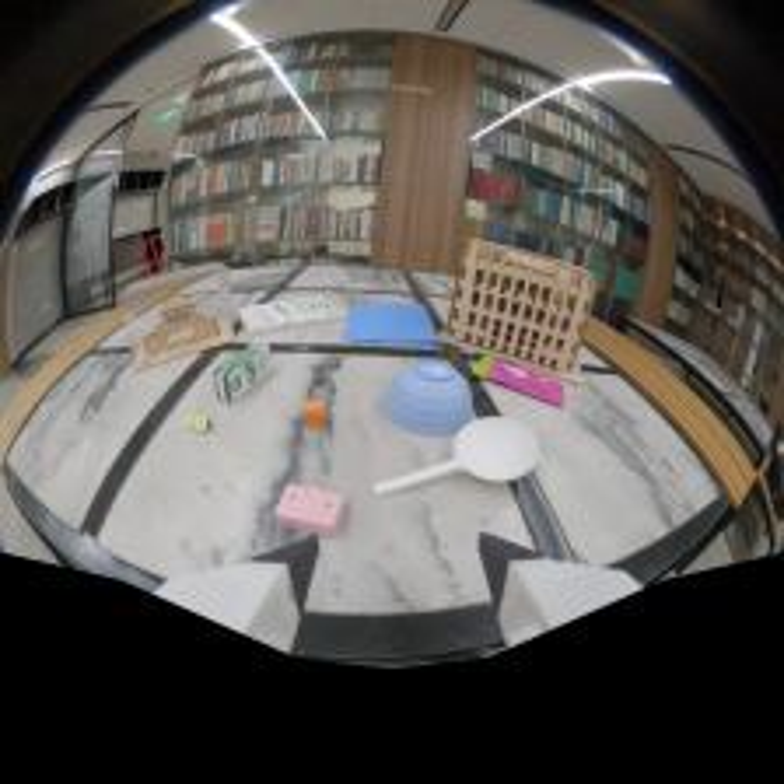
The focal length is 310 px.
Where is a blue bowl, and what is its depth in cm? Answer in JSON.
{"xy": [428, 397], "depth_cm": 44.2}
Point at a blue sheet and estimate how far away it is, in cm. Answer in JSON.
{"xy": [390, 323], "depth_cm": 81.4}
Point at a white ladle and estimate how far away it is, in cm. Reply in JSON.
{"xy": [470, 456], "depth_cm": 39.2}
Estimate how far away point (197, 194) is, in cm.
166.9
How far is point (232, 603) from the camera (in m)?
0.064
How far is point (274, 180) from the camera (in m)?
1.754
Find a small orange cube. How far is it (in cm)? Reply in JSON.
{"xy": [316, 414], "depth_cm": 43.0}
